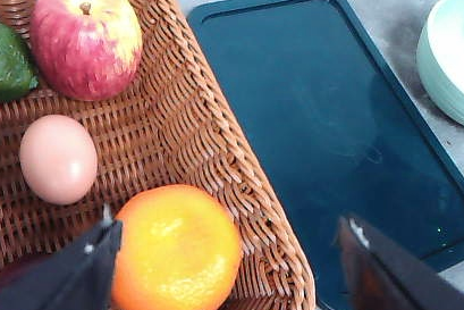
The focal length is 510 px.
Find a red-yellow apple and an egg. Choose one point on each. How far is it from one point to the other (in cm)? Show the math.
Red-yellow apple: pixel (85, 26), depth ~ 31.6 cm
Egg: pixel (57, 155), depth ~ 30.1 cm
Gap across the image ~ 7.8 cm
Depth gap = 31.6 - 30.1 = 1.5 cm
Total distance = sqrt(gap across the image**2 + depth gap**2) = sqrt(7.8**2 + 1.5**2) = 7.9 cm
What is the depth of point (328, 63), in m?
0.456
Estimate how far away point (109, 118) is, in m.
0.368
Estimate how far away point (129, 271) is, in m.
0.264
